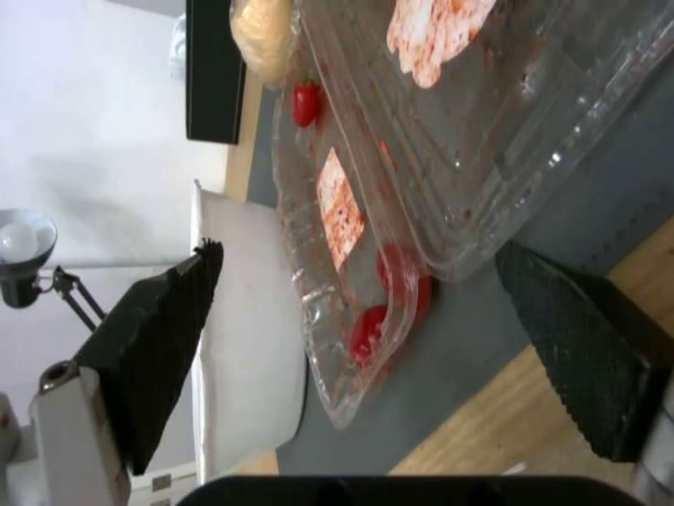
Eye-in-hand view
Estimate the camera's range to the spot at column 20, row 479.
~6.3 cm
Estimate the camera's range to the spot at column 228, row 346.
~26.2 cm
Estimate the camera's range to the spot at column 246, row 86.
~59.3 cm
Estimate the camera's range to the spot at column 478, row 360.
~14.6 cm
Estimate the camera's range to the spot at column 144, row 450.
~7.9 cm
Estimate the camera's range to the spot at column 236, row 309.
~26.8 cm
